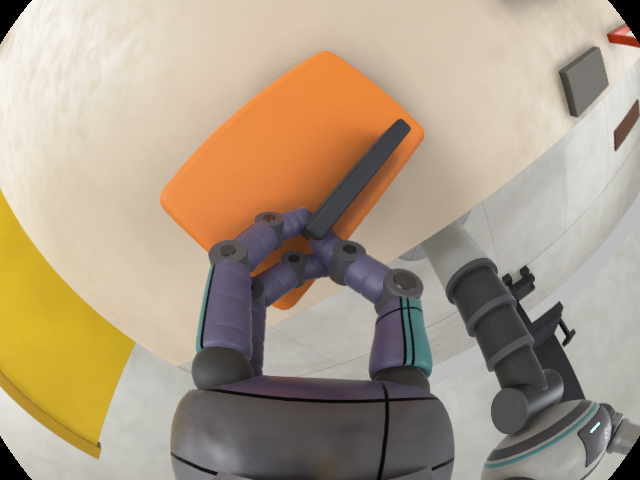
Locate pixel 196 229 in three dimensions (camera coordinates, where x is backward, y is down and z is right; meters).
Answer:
(-0.092, -0.005, -0.056)

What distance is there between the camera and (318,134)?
0.10 m

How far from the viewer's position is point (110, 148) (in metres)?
0.16

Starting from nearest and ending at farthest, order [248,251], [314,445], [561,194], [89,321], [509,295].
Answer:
[314,445], [248,251], [509,295], [89,321], [561,194]

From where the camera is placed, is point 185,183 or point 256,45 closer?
point 185,183

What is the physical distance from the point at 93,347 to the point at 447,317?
2.26m

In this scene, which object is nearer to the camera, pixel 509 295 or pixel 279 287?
pixel 279 287

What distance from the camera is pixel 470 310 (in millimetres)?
392

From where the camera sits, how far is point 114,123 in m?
0.14

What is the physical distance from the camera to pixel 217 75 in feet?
0.44

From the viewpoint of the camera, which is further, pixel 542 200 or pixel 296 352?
pixel 296 352

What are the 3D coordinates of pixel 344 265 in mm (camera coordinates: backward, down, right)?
(-75, 9, 8)

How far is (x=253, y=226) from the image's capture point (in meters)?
0.07

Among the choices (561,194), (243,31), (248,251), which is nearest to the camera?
(248,251)

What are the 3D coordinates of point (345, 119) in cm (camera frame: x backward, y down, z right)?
(-10.8, -6.4, 1.4)

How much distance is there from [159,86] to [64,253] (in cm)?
43.0

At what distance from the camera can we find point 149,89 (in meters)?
0.13

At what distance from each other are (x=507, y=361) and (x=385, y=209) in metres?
0.38

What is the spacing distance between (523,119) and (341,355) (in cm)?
204.8

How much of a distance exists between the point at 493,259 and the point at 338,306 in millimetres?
1113

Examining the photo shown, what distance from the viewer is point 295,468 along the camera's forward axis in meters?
0.02

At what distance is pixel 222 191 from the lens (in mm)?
95

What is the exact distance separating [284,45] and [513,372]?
0.55 meters
